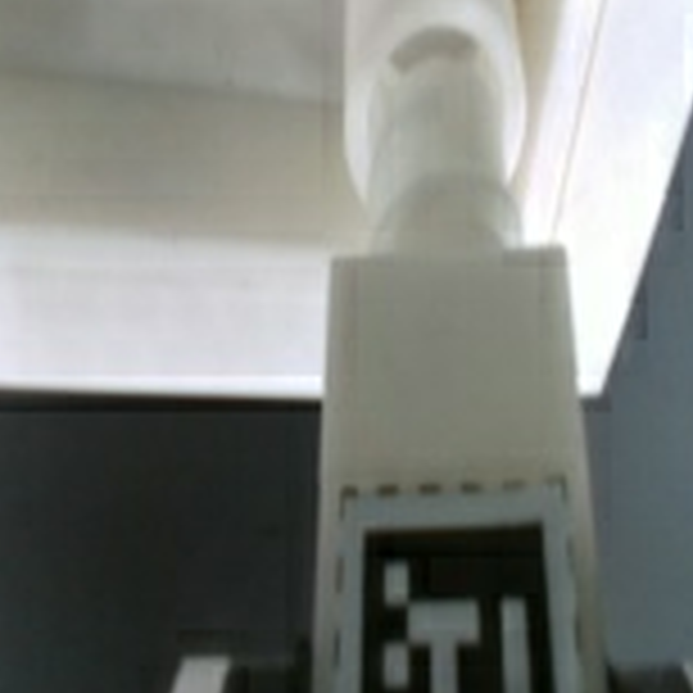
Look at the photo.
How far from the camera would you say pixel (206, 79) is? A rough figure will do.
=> About 16 centimetres
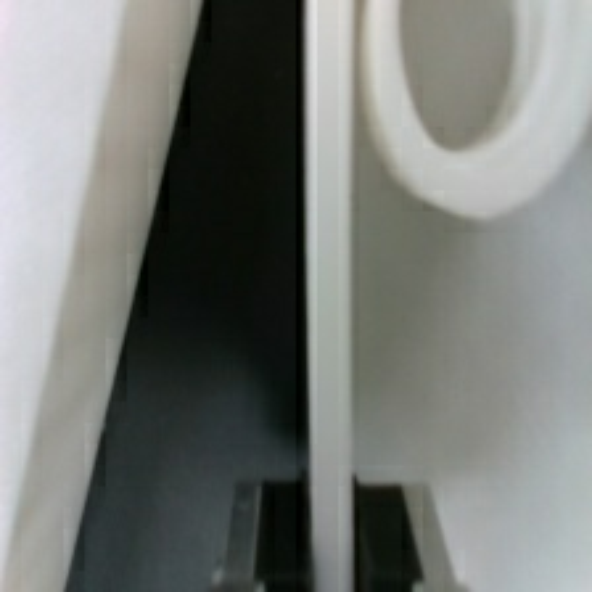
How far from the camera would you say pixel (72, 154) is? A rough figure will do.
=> About 7 centimetres
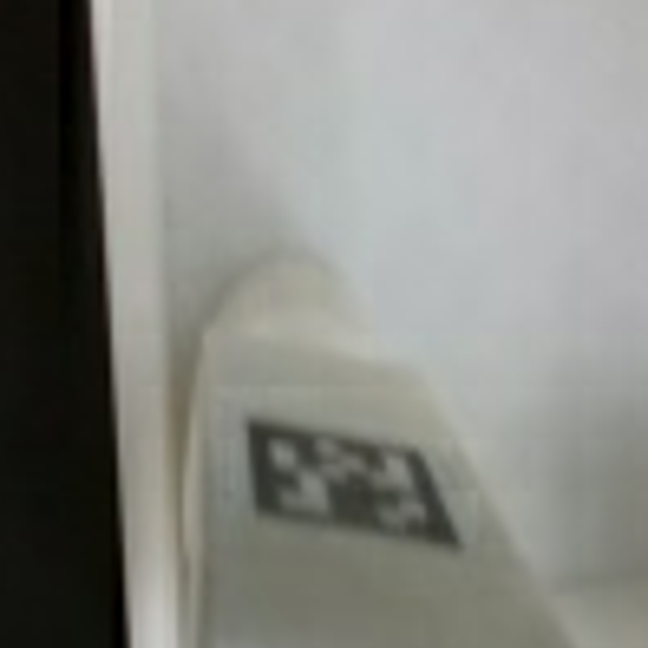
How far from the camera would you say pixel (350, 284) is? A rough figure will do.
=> About 17 centimetres
